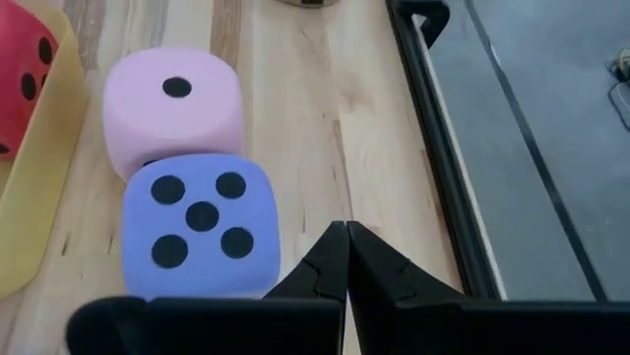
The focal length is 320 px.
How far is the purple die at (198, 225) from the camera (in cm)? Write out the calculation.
Actual size ≈ 7.8 cm
Opposite edges: (121, 226), (277, 224)
Size in pixels = √((277 - 121)² + (226 - 224)²) = 156 px
Distance from the camera = focal length × actual size / size in pixels = 320 × 7.8 / 156 = 16.0 cm
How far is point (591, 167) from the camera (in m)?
1.780
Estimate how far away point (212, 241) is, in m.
0.163
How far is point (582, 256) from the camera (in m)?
1.490
